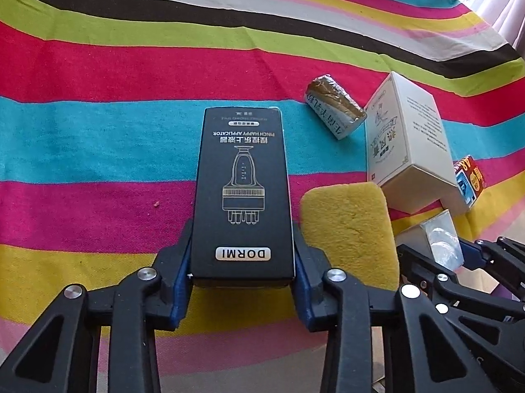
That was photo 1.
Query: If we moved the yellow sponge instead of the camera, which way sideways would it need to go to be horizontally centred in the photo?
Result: Left
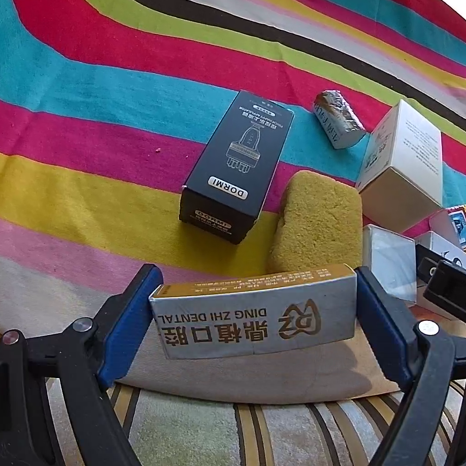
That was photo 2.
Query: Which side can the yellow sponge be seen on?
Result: Right
